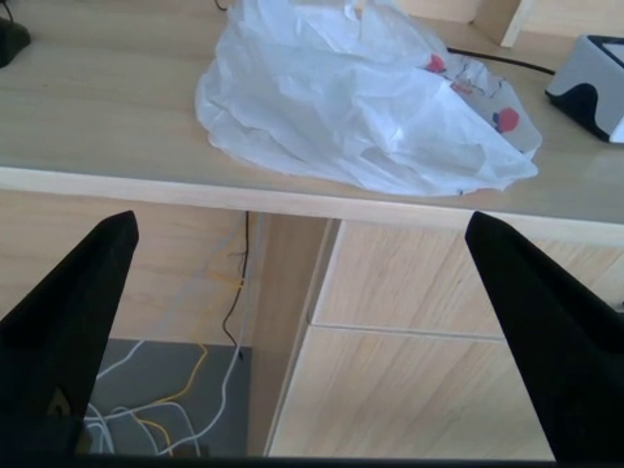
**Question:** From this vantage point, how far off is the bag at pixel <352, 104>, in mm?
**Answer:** roughly 227 mm

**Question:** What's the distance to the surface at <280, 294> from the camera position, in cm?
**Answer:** roughly 61.8 cm

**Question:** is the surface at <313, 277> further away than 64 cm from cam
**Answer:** no

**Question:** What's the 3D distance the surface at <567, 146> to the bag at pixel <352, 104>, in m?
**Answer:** roughly 0.300 m

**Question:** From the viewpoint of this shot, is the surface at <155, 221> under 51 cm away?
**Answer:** no

